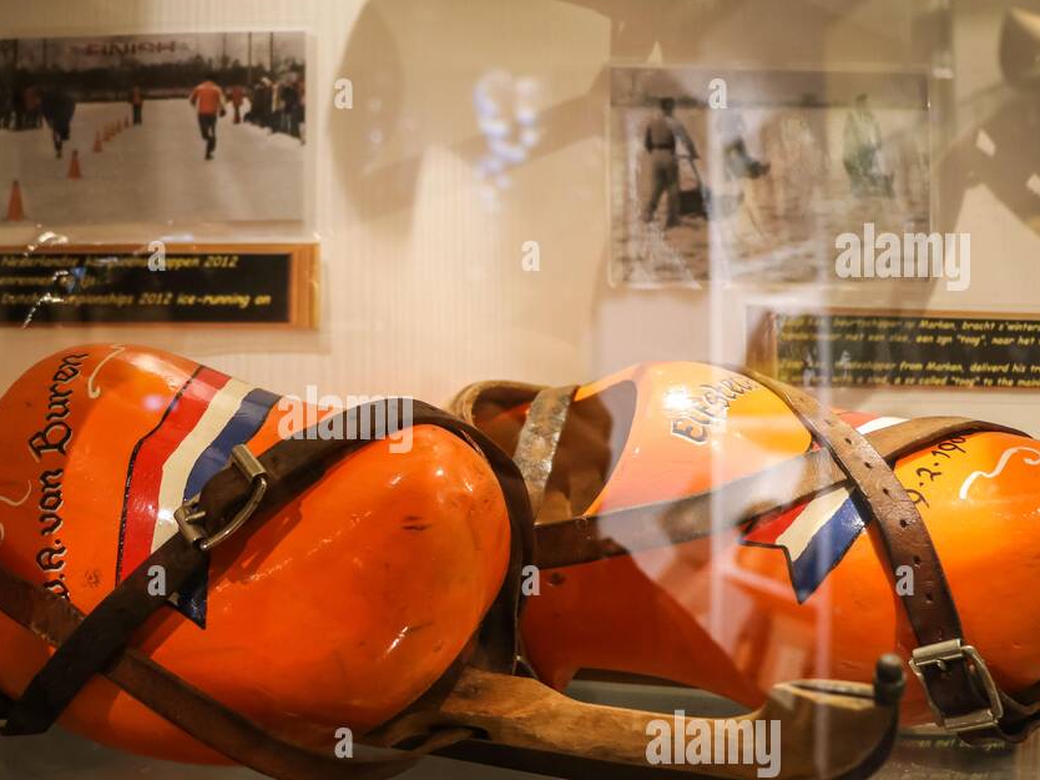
The skate blade at (662, 743) is how far from the camera, in cm? Tell me briefly. Answer: The skate blade at (662, 743) appears at a camera distance of 42.0 cm.
The printed museum label at (124, 285) is how far from the camera, in cm? Tell me briefly. Answer: The printed museum label at (124, 285) appears at a camera distance of 52.8 cm.
The photograph of ice skaters at (112, 129) is how far from the camera, in cm? Tell me briefly. Answer: The photograph of ice skaters at (112, 129) appears at a camera distance of 52.6 cm.
The metal buckle at (238, 517) is how far from the camera, in cm? Tell me briefly. Answer: The metal buckle at (238, 517) appears at a camera distance of 42.5 cm.
The surface at (601, 608) is how far from the camera, in cm? Tell me briefly. Answer: The surface at (601, 608) appears at a camera distance of 49.5 cm.
The surface at (149, 547) is how far from the camera, in cm? Tell me briefly. Answer: The surface at (149, 547) appears at a camera distance of 43.9 cm.
